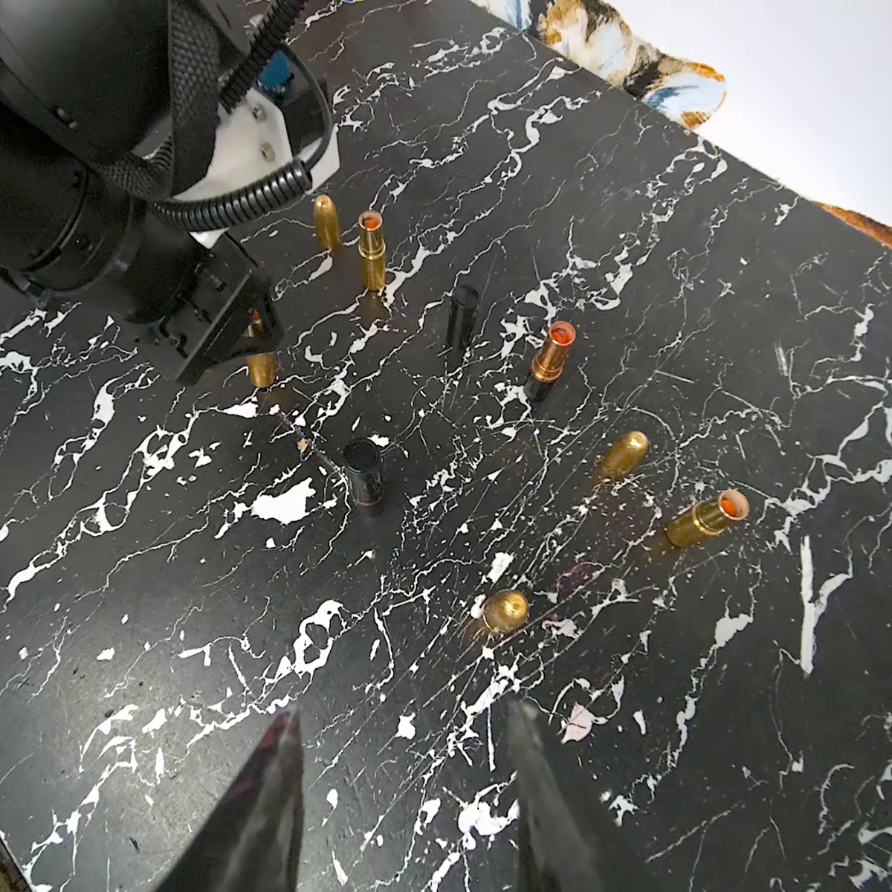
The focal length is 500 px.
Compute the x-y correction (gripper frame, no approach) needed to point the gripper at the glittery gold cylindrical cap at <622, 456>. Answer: 13.4 centimeters to the right / 5.9 centimeters down
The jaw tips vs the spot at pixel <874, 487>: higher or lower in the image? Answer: lower
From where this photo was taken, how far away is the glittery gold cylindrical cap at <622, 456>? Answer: 32.1 centimeters
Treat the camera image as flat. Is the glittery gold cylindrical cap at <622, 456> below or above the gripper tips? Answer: above
